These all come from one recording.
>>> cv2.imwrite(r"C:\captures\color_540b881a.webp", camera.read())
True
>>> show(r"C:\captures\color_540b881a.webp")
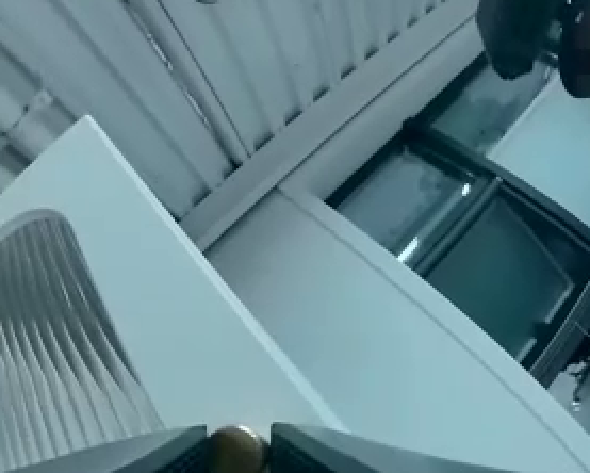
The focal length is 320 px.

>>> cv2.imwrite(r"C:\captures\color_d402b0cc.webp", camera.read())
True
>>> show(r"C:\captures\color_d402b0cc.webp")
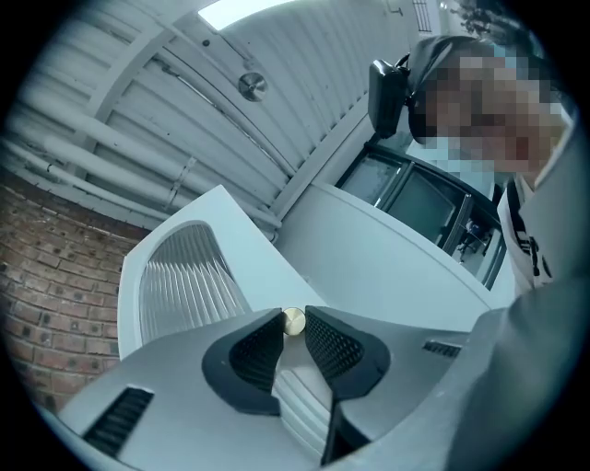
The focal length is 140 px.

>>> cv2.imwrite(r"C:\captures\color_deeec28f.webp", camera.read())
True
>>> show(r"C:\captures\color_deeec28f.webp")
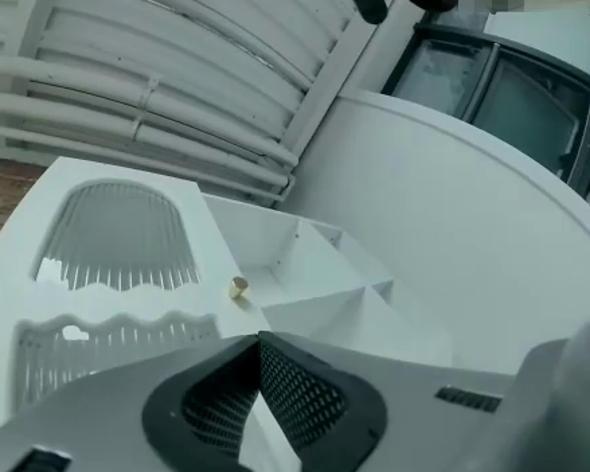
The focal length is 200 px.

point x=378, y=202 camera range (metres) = 1.14
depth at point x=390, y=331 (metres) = 0.49
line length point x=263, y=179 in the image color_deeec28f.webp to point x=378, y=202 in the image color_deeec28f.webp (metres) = 0.69
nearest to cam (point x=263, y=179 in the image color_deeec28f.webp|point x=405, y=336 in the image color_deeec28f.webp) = point x=405, y=336 in the image color_deeec28f.webp
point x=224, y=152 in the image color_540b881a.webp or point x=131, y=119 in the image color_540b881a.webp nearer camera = point x=131, y=119 in the image color_540b881a.webp
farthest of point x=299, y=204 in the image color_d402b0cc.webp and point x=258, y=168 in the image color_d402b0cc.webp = point x=299, y=204 in the image color_d402b0cc.webp
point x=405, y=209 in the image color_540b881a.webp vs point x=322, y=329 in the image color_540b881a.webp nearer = point x=322, y=329 in the image color_540b881a.webp
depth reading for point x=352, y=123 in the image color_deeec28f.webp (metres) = 1.28
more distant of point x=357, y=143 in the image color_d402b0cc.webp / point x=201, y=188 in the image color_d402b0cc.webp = point x=357, y=143 in the image color_d402b0cc.webp
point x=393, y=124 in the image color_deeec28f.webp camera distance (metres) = 1.10
